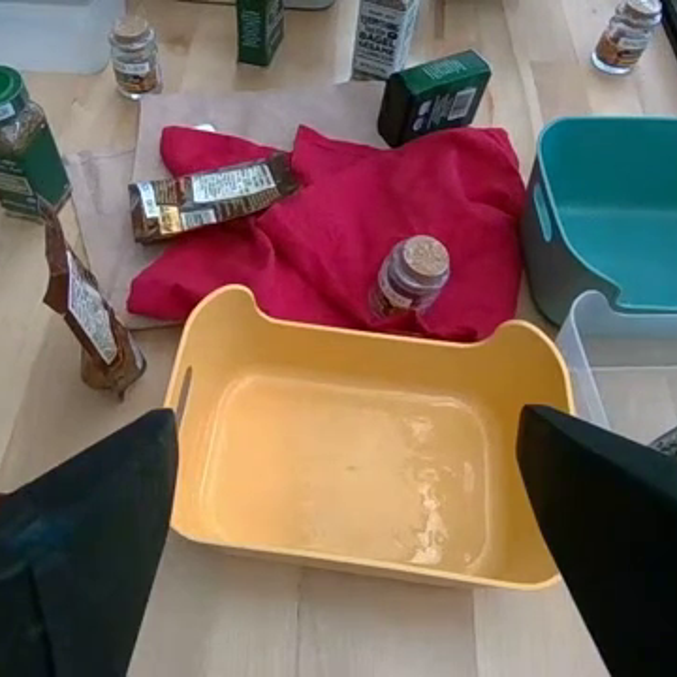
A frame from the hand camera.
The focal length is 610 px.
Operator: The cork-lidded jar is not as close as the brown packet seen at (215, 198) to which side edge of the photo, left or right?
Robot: left
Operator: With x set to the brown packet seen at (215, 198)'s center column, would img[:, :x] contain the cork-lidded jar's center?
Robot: no
